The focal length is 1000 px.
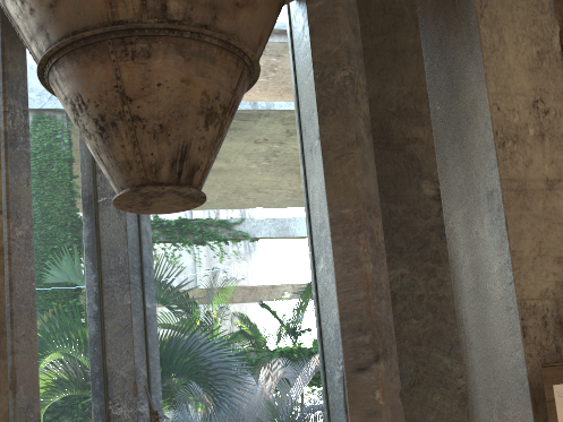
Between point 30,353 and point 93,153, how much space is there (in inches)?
87.1

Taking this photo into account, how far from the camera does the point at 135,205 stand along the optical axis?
30.2 ft

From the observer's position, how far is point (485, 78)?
666cm

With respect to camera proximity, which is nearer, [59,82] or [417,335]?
[59,82]

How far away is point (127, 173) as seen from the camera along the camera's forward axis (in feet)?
29.1

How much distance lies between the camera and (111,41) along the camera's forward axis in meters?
8.64

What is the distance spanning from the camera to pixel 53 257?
45645 mm

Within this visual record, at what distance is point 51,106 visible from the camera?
1860 inches

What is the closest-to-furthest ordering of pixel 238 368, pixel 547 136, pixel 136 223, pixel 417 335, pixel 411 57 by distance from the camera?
pixel 547 136 < pixel 417 335 < pixel 411 57 < pixel 136 223 < pixel 238 368

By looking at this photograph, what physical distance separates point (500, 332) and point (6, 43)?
652 centimetres

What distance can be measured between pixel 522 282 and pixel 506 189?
63 centimetres

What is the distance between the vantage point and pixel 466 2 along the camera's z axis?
274 inches

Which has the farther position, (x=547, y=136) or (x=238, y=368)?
(x=238, y=368)

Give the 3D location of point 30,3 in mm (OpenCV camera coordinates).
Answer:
(-2122, -1755, 8953)

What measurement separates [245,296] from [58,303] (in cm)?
1054

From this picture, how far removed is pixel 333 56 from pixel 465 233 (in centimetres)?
200

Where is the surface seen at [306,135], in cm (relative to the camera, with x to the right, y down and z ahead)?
(28, -82, 1100)

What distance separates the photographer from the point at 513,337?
6280mm

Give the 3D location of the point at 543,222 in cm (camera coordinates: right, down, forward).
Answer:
(172, 7, 642)

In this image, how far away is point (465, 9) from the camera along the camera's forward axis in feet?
23.0

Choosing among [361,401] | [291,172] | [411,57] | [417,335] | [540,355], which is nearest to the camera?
[540,355]

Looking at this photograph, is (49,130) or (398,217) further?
(49,130)

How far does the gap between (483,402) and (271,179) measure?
4537 cm
